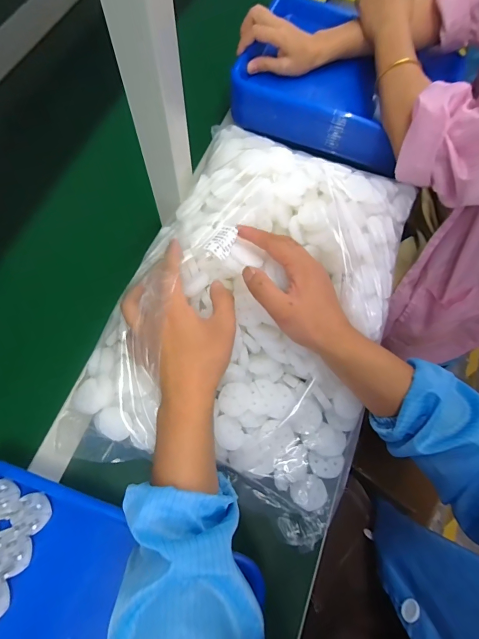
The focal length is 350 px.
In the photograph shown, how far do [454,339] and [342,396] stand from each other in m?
0.500

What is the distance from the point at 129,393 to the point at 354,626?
0.372 m

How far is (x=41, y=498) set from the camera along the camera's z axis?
370 mm

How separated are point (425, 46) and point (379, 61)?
0.448ft

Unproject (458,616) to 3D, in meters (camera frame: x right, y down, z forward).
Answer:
(0.182, 0.248, 0.288)

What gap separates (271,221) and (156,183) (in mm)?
150

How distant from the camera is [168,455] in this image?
29.7cm

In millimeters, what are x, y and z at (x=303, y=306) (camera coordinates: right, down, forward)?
(63, -13, 339)

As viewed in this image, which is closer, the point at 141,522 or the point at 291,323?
the point at 141,522

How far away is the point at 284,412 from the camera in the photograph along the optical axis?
380 millimetres

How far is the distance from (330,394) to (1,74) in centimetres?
77.1

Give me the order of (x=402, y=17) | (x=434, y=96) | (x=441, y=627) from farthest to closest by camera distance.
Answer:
(x=402, y=17) > (x=434, y=96) > (x=441, y=627)

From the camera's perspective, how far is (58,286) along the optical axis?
0.708m

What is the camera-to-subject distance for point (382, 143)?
48.8 centimetres

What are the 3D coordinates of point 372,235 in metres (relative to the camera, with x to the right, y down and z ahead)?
(0.167, -0.106, 0.434)

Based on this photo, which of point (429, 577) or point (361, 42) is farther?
point (361, 42)

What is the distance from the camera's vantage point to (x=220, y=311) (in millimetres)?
334

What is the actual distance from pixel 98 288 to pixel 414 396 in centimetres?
65.1

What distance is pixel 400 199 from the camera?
47.7 centimetres

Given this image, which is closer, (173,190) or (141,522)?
(141,522)

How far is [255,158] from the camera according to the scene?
419 mm

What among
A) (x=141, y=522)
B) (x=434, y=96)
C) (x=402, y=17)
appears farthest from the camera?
(x=402, y=17)

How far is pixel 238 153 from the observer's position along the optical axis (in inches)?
17.10
